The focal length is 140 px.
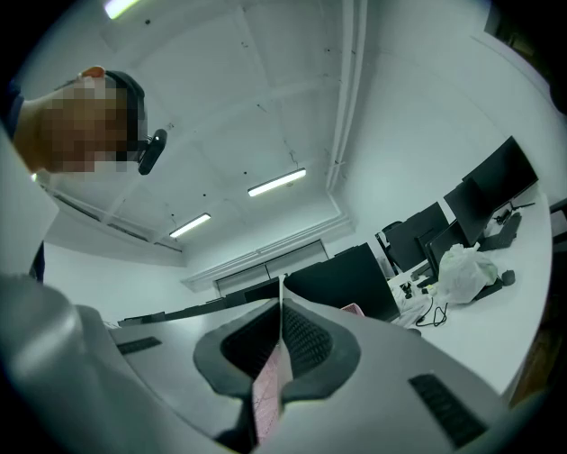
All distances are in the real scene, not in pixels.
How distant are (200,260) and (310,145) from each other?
410.3 cm

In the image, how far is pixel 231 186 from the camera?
2804 millimetres

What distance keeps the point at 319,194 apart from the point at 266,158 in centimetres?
174.2

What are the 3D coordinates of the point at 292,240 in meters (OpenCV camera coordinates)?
(0.204, 0.335, 3.224)

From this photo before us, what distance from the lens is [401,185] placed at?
59.74 inches

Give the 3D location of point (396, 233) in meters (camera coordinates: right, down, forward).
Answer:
(0.797, 0.047, 0.795)

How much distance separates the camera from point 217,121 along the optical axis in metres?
1.538

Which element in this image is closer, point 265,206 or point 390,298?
point 390,298

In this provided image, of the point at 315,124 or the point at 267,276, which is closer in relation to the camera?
the point at 315,124

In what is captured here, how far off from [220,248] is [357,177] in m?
3.769

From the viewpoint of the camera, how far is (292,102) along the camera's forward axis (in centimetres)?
162.9

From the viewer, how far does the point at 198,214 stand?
10.146 ft

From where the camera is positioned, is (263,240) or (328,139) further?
(263,240)

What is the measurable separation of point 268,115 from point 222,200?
1989 millimetres

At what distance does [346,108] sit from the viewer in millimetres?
1406

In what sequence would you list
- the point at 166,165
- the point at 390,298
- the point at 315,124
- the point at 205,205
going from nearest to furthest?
the point at 390,298 → the point at 166,165 → the point at 315,124 → the point at 205,205

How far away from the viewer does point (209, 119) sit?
4.806 ft

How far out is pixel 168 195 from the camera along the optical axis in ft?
7.403

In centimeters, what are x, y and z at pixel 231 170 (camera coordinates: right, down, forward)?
(-100.6, -109.4, 244.2)

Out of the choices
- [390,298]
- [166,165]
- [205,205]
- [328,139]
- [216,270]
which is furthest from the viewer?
[216,270]

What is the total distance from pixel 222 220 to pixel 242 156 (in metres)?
1.874

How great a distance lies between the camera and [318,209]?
344.3 centimetres

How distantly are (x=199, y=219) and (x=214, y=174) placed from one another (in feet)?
3.030
